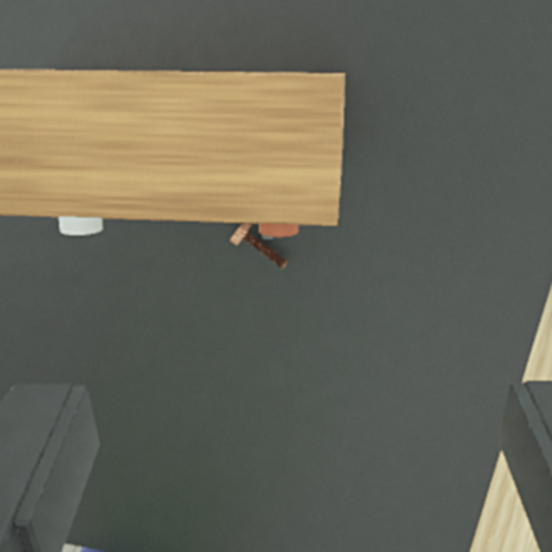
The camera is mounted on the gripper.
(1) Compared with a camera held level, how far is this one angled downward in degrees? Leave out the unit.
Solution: 71
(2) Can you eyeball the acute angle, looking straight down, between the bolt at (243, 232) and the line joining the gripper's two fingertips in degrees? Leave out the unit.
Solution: 37
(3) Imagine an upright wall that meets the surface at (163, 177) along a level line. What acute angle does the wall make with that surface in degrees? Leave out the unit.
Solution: 90
